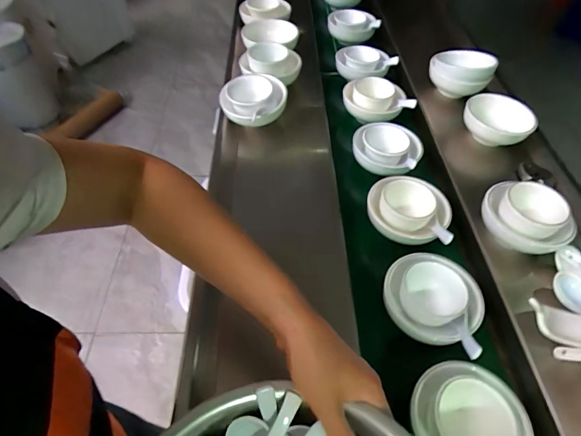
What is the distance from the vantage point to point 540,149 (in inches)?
25.24

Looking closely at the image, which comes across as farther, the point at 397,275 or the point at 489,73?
the point at 489,73

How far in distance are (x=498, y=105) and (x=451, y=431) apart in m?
0.524

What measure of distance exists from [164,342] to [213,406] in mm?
1125

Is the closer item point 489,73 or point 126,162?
point 126,162

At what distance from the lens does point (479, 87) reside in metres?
0.715

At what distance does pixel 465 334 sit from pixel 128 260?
1.431 m

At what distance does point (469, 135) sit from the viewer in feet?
2.273

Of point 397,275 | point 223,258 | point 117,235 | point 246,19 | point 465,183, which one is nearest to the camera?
point 223,258

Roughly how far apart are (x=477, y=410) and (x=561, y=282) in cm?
19.7

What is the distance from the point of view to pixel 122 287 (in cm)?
146.6

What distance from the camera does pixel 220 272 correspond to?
345 millimetres

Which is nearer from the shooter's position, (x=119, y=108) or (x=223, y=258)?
(x=223, y=258)

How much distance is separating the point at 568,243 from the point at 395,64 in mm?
467

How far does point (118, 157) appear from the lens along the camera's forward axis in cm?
33.6

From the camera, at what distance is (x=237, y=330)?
52.1 cm

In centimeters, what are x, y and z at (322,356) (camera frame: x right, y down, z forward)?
(2.4, 10.5, 28.9)

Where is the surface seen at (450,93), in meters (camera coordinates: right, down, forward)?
(0.310, -0.241, 0.742)

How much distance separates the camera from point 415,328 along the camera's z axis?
0.443 metres

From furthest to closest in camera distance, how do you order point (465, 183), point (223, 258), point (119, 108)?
1. point (119, 108)
2. point (465, 183)
3. point (223, 258)

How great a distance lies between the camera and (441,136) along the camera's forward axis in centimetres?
75.2

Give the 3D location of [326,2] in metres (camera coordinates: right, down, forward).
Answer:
(0.104, -0.615, 1.090)

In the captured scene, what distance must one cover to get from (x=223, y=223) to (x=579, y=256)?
463 mm
